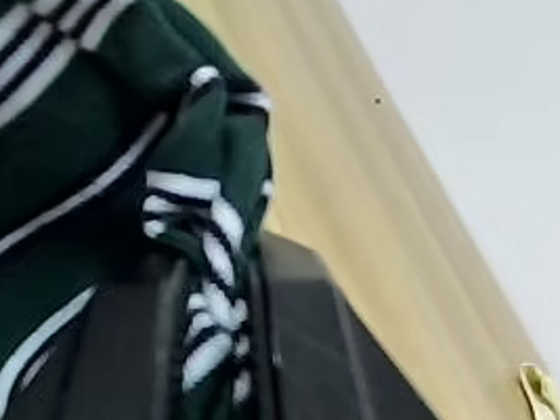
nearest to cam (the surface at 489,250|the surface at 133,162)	The surface at 133,162
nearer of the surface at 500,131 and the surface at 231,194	The surface at 231,194
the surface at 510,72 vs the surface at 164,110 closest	The surface at 164,110
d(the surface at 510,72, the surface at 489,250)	168 mm
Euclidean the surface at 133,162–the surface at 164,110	9 mm
